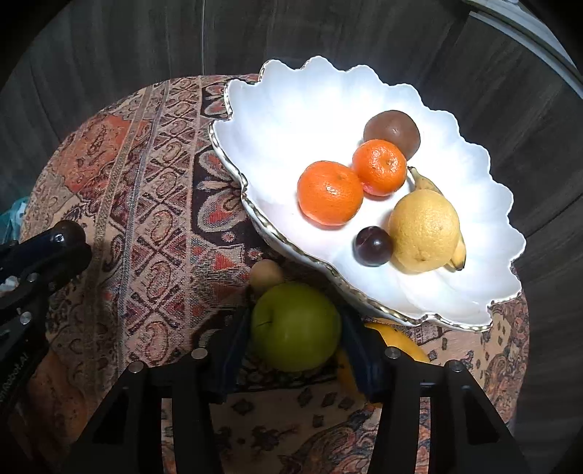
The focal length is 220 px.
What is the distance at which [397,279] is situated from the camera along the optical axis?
0.150m

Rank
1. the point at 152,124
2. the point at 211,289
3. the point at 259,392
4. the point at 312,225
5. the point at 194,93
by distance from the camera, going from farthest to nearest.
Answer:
the point at 194,93, the point at 152,124, the point at 312,225, the point at 211,289, the point at 259,392

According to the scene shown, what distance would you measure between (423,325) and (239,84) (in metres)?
0.234

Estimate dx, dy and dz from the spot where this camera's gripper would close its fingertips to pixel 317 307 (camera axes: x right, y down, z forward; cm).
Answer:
(0.9, -1.1, -2.9)

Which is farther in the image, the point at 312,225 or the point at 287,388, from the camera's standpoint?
the point at 312,225

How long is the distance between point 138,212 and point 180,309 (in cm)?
8.7

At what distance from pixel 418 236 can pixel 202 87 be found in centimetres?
31.3

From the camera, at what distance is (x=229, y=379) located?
0.232 feet

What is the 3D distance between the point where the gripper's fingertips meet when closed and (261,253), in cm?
4.8

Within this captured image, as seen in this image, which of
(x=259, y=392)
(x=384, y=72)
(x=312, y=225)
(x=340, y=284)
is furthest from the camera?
(x=384, y=72)

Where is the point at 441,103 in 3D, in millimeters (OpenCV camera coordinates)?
(288, -287, 299)

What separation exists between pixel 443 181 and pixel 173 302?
0.279 meters

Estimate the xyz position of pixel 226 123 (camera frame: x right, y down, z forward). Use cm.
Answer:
(-4.1, -7.7, 11.7)

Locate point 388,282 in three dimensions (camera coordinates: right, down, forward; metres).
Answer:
(0.065, 0.022, 0.147)

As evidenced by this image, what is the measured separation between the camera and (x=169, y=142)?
180mm

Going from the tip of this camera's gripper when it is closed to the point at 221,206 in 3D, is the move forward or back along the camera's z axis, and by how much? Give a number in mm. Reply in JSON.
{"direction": "forward", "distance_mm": 32}

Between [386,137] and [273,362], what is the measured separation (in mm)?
194

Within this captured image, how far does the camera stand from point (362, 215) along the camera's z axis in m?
0.173

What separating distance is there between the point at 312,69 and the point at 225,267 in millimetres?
214

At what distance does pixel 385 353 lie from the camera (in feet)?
0.242

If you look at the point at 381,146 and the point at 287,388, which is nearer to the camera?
the point at 287,388

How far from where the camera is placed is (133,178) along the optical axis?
0.155m

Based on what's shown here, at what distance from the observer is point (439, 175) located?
20.7cm

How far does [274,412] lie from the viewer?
11.0 cm

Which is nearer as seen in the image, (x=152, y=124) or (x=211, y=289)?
(x=211, y=289)

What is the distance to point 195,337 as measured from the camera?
12.2 centimetres

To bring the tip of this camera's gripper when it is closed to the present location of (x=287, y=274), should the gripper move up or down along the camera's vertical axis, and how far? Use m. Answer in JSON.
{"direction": "up", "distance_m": 0.021}
